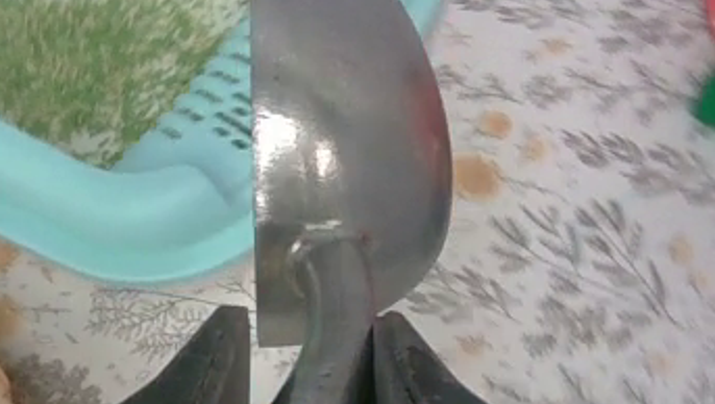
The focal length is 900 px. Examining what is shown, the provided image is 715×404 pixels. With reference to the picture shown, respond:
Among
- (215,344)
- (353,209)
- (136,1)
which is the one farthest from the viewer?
(136,1)

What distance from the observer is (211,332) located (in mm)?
131

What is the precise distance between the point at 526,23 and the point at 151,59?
0.777 ft

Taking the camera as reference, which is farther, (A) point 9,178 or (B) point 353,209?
(A) point 9,178

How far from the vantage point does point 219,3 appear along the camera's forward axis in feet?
1.892

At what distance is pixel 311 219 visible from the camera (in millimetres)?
155

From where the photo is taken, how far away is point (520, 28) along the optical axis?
575 mm

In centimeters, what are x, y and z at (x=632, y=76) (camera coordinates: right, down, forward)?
(16.7, -7.7, 56.0)

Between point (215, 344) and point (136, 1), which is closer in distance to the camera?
point (215, 344)

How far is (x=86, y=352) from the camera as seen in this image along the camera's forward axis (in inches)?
18.83

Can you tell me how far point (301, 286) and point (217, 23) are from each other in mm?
446

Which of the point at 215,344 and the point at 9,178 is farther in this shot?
the point at 9,178

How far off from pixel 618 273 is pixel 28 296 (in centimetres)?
32.7

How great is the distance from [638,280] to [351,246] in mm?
381

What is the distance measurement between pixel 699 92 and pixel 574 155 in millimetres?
90

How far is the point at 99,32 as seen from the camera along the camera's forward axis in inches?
22.29

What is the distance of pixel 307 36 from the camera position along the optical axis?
16.3 centimetres

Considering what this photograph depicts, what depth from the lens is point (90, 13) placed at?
1.880ft

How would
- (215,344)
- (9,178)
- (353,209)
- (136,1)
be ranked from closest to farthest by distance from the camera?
(215,344) < (353,209) < (9,178) < (136,1)

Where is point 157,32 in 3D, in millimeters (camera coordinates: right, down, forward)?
(-127, -107, 567)

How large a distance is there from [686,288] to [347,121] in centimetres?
38.8

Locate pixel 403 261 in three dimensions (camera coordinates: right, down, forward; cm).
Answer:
(0.8, 1.1, 16.3)

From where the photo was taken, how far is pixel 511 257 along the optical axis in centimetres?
50.5
